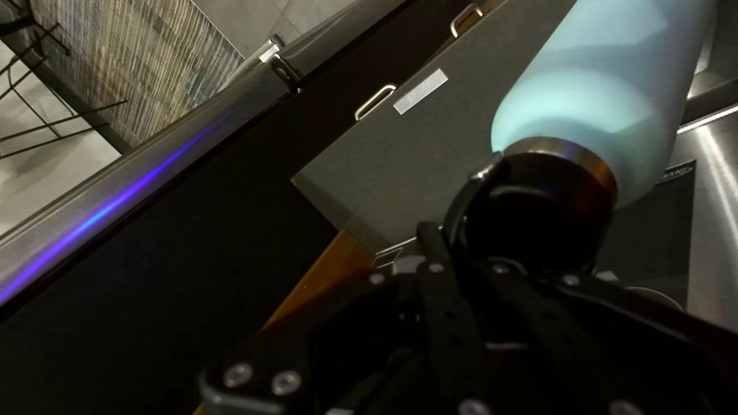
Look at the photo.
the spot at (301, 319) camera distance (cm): 10
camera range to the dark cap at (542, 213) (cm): 15
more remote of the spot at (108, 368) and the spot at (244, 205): spot at (244, 205)
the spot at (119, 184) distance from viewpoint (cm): 56
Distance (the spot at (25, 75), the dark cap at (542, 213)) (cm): 332
